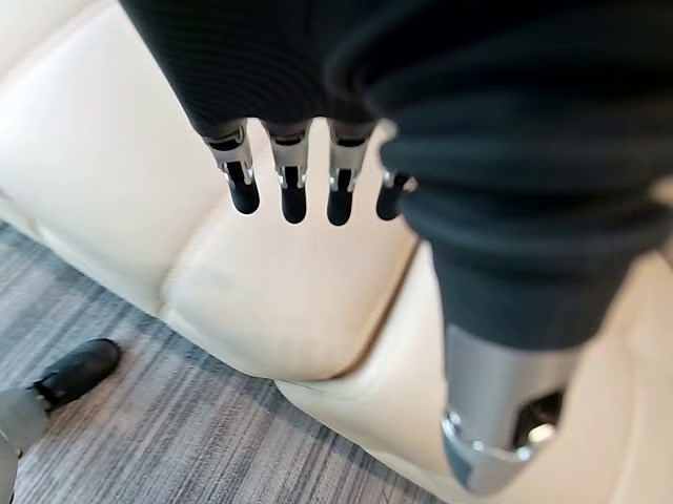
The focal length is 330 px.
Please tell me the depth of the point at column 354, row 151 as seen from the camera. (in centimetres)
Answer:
14.8 cm
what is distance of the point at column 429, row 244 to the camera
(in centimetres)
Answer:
6.9 cm
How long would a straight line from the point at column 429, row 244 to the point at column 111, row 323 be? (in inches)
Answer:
26.2 in
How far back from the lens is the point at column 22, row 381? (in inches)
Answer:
19.9 in
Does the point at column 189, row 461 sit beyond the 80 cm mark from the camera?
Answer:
No
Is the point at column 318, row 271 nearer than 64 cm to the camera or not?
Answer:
Yes
